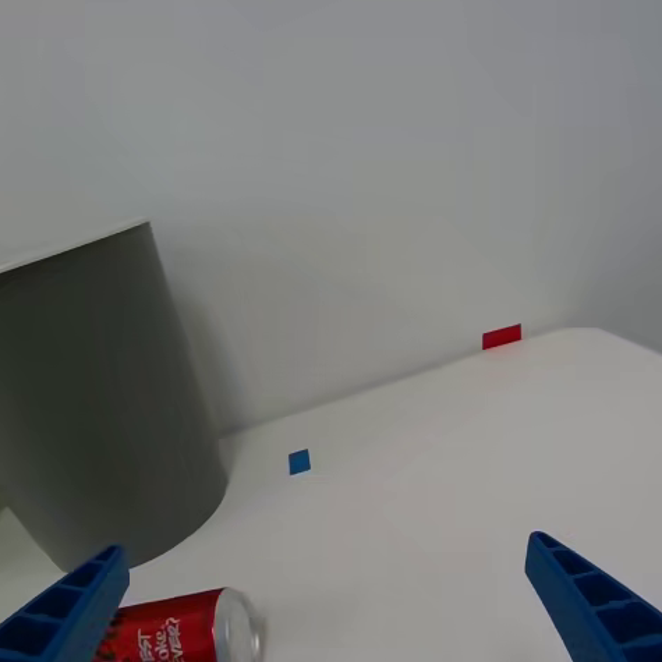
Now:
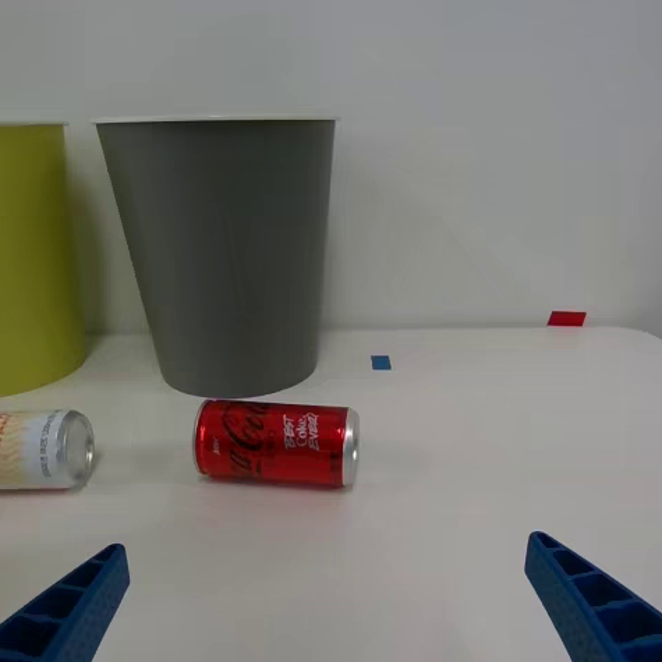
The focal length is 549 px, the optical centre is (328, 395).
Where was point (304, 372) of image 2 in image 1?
[212, 503]
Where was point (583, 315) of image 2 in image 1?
[518, 328]
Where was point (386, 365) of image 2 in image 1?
[305, 465]
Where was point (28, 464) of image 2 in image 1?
out of view
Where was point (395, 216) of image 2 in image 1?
[272, 290]
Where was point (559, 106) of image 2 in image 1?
[410, 120]
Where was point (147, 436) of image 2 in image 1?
out of view
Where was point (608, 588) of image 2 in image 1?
on the gripper
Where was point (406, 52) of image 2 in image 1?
[218, 115]
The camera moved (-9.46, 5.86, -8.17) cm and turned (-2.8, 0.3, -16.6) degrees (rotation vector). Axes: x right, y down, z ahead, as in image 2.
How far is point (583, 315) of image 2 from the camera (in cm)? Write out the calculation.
In image 1: (518, 328)
Lens distortion: small
With the camera's turn undone = (518, 328) rotated by (2.8, -0.3, 16.6) degrees = (531, 358)
Disparity in x = 531 − 583 = -52 px
Pixels from centre = 531 − 328 = 203 px
Depth = (focal length × move right − pixels from centre × move ahead) ÷ disparity = (549 × (-9.46) − 203 × (-8.17)) ÷ (-52) = (-5193.54 − (-1658.51)) ÷ (-52) = -3535.03 ÷ (-52) = 68.0 cm
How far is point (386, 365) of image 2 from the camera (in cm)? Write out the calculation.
In image 1: (305, 465)
Lens distortion: small
With the camera's turn undone = (305, 465) rotated by (2.8, -0.3, 16.6) degrees = (287, 428)
Disparity in x = 287 − 386 = -99 px
Pixels from centre = 287 − 328 = -41 px
Depth = (focal length × move right − pixels from centre × move ahead) ÷ disparity = (549 × (-9.46) − (-41) × (-8.17)) ÷ (-99) = (-5193.54 − 334.97) ÷ (-99) = -5528.51 ÷ (-99) = 55.8 cm
